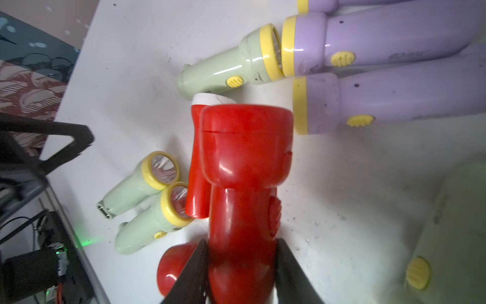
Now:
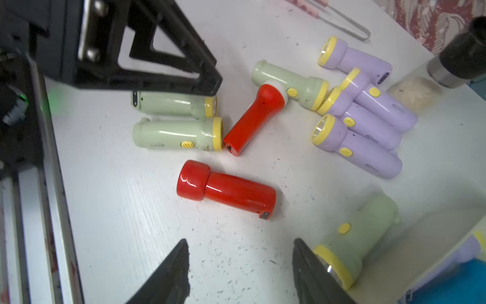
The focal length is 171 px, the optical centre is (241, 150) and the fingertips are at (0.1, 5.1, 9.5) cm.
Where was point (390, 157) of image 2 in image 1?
[465, 64]
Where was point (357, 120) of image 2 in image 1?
[356, 44]
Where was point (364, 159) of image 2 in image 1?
[405, 110]
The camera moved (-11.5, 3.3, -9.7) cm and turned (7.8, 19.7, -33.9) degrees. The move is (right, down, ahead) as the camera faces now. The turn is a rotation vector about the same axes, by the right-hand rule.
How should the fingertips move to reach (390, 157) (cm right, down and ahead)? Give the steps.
Same point in image 1: (465, 64)
Lens distortion: small, but non-square pixels can throw off triangulation
Depth ≈ 23.6 cm
Right of the camera = (x − centre x) × depth ÷ focal length = (390 − 241) × 23.6 ÷ 171 = 20.6 cm
Down from the camera = (y − centre y) × depth ÷ focal length = (157 − 150) × 23.6 ÷ 171 = 1.0 cm
Offset = (right, down, depth) − fingertips = (20.6, 1.0, 23.6) − (0.1, 5.1, 9.5) = (20.5, -4.1, 14.1) cm
Would closing now pinch that exact spot? no
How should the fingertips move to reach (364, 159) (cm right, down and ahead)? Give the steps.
Same point in image 1: (405, 110)
Lens distortion: small
Without the rotation = (405, 110) rotated by (-7.8, -19.7, 33.9) degrees = (311, 202)
Parallax in x = 311 − 364 = -53 px
Pixels from centre = 311 − 241 = 70 px
Depth = (focal length × move right − pixels from centre × move ahead) ÷ parallax = (171 × (-11.5) − 70 × (-9.7)) ÷ (-53) = (-1966.5 − (-679)) ÷ (-53) = -1287.5 ÷ (-53) = 24.3 cm
Right of the camera = (x − centre x) × depth ÷ focal length = (364 − 241) × 24.3 ÷ 171 = 17.5 cm
Down from the camera = (y − centre y) × depth ÷ focal length = (159 − 150) × 24.3 ÷ 171 = 1.3 cm
Offset = (right, down, depth) − fingertips = (17.5, 1.3, 24.3) − (0.1, 5.1, 9.5) = (17.4, -3.8, 14.8) cm
Would closing now pinch that exact spot? no
